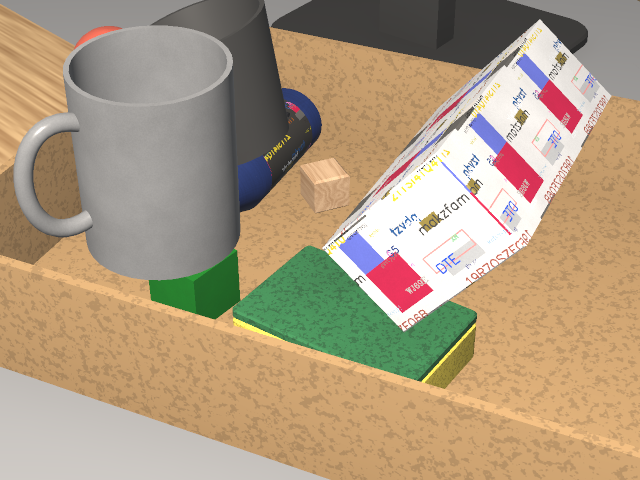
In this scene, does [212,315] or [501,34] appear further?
[501,34]

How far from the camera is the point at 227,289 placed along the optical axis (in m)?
0.68

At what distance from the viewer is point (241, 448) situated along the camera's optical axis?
1.970 feet

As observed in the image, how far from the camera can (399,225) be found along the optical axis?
586 mm

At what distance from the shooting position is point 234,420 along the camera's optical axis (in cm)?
59.1

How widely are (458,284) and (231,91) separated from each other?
0.15 metres

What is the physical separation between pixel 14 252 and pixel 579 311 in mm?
330

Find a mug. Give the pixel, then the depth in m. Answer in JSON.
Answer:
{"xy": [146, 152], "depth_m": 0.602}

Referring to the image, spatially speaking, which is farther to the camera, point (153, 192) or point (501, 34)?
point (501, 34)

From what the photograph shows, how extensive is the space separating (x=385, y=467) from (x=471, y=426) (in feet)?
0.19

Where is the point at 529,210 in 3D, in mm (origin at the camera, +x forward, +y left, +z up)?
(580, -101, 14)

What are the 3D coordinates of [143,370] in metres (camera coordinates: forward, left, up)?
(0.601, 0.089, -0.065)

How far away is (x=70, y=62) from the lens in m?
0.62

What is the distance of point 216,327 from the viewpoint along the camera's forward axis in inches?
22.10

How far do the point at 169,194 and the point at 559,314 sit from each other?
0.23 meters

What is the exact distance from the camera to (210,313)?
0.67m

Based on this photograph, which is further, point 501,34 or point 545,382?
point 501,34

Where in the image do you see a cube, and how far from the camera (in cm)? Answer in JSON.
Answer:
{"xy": [325, 185], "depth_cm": 75.6}

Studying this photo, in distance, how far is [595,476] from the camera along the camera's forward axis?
507 mm
